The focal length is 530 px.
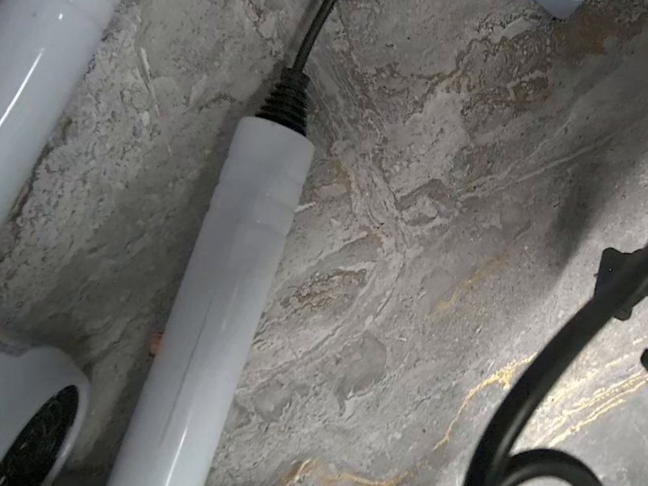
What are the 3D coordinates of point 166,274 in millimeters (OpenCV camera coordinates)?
(-66, 13, 272)

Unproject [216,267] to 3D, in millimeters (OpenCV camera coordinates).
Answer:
(-39, 9, 234)

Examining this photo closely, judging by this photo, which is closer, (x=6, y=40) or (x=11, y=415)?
(x=11, y=415)

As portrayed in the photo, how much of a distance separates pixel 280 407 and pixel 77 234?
0.375ft

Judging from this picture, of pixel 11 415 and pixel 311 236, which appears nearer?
pixel 11 415

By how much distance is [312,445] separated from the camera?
26.2 cm

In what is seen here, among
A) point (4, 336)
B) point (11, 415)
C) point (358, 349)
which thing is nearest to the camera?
point (11, 415)

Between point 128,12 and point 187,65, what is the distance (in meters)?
0.034

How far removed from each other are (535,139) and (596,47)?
2.27 inches

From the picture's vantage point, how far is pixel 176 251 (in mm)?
272

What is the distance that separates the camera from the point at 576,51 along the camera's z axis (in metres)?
0.252

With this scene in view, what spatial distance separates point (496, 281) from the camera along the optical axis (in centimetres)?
25.3

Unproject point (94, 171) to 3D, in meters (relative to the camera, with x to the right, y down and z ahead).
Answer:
(-0.096, -0.030, 0.277)

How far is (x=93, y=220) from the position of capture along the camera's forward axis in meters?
0.276

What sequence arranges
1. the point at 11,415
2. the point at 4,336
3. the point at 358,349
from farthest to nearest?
the point at 358,349, the point at 4,336, the point at 11,415

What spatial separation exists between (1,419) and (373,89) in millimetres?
184

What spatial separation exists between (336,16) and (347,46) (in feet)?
0.048

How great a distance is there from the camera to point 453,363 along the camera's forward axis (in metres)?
0.255

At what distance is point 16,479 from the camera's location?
242 mm

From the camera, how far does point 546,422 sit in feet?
0.815

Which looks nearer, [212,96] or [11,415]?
[11,415]

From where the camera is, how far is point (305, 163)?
24.4 cm

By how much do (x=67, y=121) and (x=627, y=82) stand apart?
26.8 centimetres
